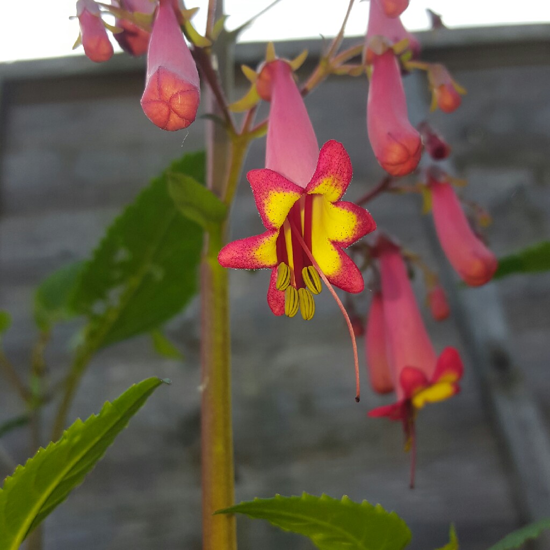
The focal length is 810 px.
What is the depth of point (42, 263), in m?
0.28
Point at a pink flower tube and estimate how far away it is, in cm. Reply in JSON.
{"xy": [410, 344], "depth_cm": 17.5}
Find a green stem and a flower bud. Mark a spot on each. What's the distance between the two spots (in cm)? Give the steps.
Green stem: pixel (71, 389), depth ≈ 21.7 cm
Flower bud: pixel (391, 118), depth ≈ 13.8 cm
Offset across the image ≈ 9.4 cm
Depth offset = 21.7 - 13.8 = 7.9 cm
Distance = sqrt(offset across the image^2 + depth offset^2) = sqrt(9.4^2 + 7.9^2) = 12.3 cm
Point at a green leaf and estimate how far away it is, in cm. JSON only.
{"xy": [141, 265], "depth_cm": 21.8}
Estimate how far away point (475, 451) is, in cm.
23.1
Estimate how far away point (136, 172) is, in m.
0.30
